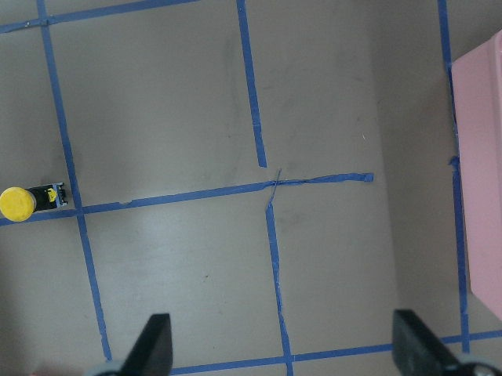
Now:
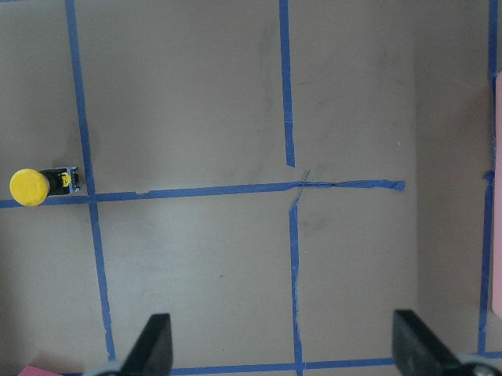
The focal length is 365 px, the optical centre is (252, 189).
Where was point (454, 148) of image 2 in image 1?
[418, 137]
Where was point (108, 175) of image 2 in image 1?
[93, 188]
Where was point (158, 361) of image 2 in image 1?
on the gripper
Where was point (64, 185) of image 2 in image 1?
[51, 200]
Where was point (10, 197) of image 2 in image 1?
[1, 216]
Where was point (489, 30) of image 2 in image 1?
[440, 23]
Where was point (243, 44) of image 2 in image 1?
[208, 56]
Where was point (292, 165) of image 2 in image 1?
[265, 166]
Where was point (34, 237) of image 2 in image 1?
[29, 252]
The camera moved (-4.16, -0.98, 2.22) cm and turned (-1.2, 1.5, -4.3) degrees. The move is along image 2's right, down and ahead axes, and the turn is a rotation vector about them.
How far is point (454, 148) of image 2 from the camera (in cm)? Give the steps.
Match in image 1: (418, 137)
Lens distortion: small
With the camera's turn undone = (418, 137) rotated by (1.2, -1.5, 4.3) degrees = (411, 142)
Parallax in x = 411 - 454 = -43 px
Pixels from centre = 411 - 252 = 159 px
Depth = (focal length * move right - pixels from centre * move ahead) / parallax = (365 * (-4.16) - 159 * 2.22) / (-43) = (-1518.4 - 352.98) / (-43) = -1871.38 / (-43) = 43.5 cm
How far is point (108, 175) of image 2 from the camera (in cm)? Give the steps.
Match in image 1: (93, 188)
Lens distortion: small
With the camera's turn undone = (93, 188) rotated by (1.2, -1.5, 4.3) degrees = (82, 168)
Parallax in x = 82 - 108 = -26 px
Pixels from centre = 82 - 252 = -170 px
Depth = (focal length * move right - pixels from centre * move ahead) / parallax = (365 * (-4.16) - (-170) * 2.22) / (-26) = (-1518.4 - (-377.4)) / (-26) = -1141 / (-26) = 43.9 cm
